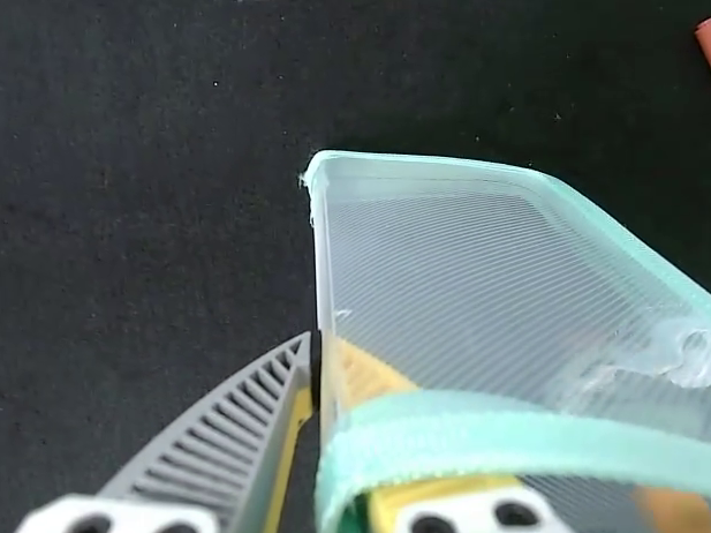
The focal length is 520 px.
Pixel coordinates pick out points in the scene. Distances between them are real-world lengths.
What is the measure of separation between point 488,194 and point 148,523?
0.215 metres

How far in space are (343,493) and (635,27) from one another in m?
0.274

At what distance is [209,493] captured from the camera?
0.083 m

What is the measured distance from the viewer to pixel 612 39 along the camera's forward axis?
0.263 metres

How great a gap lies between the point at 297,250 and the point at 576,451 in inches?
7.80

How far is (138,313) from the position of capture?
0.909 ft

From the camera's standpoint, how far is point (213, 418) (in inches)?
3.94

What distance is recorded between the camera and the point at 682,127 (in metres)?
0.268

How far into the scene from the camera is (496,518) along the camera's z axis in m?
0.075

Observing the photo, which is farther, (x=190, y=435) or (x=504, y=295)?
(x=504, y=295)

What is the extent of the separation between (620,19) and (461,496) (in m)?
0.267

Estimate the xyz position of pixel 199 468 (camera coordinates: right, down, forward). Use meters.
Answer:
(-0.026, 0.034, 0.088)

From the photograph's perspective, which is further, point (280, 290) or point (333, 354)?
point (280, 290)

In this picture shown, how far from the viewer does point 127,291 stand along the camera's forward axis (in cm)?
27.6

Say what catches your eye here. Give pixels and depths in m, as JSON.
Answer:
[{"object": "pouch", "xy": [485, 306], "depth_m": 0.218}]

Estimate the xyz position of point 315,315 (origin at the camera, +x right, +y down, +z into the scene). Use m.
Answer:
(-0.022, 0.026, 0.279)

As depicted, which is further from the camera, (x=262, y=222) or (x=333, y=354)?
(x=262, y=222)

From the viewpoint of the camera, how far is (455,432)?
0.094 m
